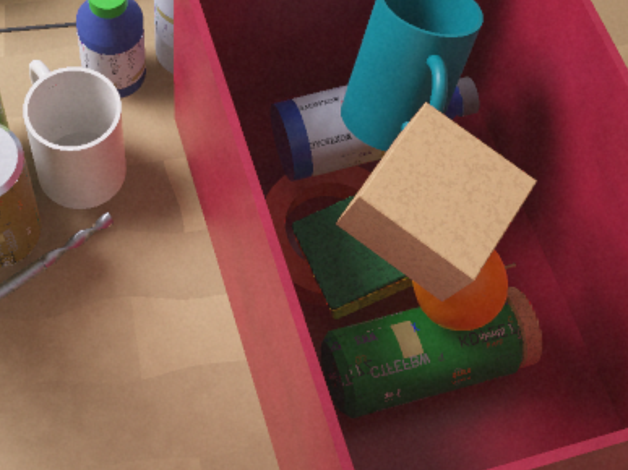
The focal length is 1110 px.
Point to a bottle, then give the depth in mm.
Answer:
(112,36), 849 mm

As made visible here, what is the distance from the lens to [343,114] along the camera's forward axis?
80.8 centimetres

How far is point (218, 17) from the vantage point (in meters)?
0.800

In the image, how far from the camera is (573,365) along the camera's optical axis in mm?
869

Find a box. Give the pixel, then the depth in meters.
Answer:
(437, 203), 0.671 meters

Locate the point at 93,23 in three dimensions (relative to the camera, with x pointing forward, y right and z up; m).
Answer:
(0.845, -0.172, 0.165)

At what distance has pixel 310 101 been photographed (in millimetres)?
845

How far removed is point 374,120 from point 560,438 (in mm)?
274

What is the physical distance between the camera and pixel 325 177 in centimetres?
88.5

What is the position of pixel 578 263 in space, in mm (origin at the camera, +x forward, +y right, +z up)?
(852, 197, -20)

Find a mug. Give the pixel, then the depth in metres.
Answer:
[70, 122], 0.886 metres

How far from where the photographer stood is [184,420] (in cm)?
82.1

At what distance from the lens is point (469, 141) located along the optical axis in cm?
68.8

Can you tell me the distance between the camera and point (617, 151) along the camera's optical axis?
752 mm
